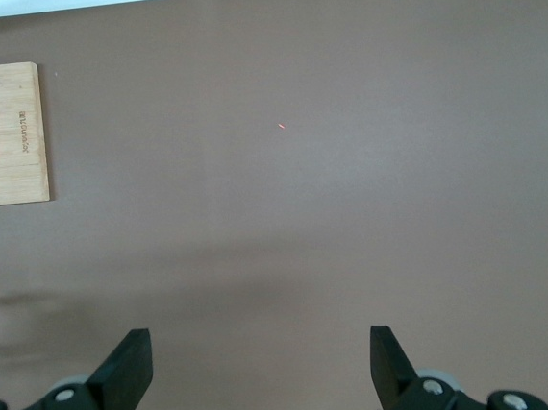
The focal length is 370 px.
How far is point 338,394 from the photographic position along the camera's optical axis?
24.83 inches

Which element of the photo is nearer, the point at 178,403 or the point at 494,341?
the point at 494,341

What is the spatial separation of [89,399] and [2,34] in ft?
2.559

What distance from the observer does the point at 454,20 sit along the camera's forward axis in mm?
598

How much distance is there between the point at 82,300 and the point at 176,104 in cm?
37.9

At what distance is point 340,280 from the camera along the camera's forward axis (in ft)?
2.051

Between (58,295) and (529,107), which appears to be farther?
(58,295)

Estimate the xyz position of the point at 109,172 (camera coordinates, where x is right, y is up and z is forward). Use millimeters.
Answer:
(-285, 57, 650)

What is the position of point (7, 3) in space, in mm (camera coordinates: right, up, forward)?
(-463, 351, 651)

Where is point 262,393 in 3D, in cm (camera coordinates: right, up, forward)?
(-1.9, -32.3, 64.0)

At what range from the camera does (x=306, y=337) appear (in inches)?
24.89

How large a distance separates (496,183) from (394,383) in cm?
59.5

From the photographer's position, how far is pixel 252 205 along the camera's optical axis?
633mm

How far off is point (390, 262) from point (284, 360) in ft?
0.807

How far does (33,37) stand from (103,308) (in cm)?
48.9

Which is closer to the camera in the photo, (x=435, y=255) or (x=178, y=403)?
(x=435, y=255)

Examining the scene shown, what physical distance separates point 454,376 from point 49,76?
86.5 cm

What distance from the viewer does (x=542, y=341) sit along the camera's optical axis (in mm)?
603

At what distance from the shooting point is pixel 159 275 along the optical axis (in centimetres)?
64.9

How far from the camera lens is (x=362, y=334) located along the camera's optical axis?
2.049 feet

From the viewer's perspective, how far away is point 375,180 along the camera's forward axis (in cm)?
61.6
